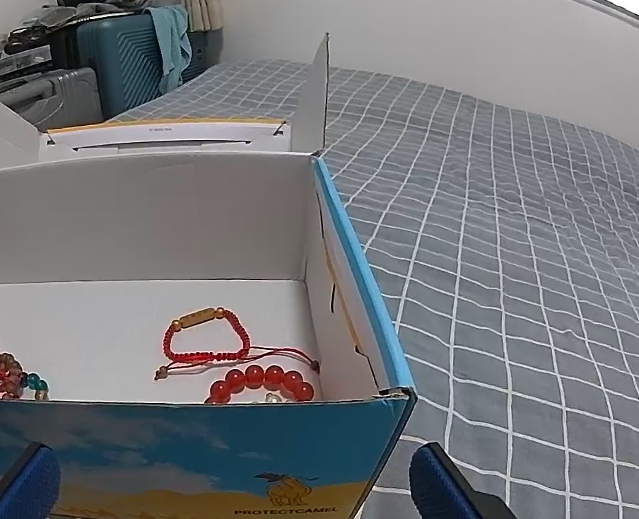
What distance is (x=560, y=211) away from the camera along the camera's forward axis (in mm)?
678

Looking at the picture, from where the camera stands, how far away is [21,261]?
33.5cm

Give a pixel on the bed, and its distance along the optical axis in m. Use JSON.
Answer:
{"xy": [546, 293], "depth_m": 0.442}

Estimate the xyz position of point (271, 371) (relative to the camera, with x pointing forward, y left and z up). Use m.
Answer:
(0.285, 0.031, -0.075)

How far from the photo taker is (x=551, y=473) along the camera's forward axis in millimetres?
245

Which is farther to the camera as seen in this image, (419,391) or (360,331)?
(419,391)

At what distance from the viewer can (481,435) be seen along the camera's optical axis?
0.269 metres

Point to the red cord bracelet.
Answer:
[203, 339]

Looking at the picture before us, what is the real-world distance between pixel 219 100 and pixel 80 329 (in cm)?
86.0

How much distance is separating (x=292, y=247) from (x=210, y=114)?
669mm

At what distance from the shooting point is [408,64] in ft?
3.838

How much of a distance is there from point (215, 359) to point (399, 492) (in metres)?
0.156

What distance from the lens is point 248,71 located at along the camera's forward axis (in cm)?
118.6

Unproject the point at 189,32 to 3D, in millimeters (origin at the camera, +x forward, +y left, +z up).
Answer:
(1148, 351, 701)

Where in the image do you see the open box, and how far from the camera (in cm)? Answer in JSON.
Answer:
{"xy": [115, 469], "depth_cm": 15.5}

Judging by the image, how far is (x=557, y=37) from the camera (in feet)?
3.198

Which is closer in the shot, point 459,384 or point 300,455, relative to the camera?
point 300,455

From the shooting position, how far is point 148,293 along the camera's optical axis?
14.04 inches

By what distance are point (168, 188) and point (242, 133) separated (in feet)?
0.829

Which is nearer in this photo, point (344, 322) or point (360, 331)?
point (360, 331)
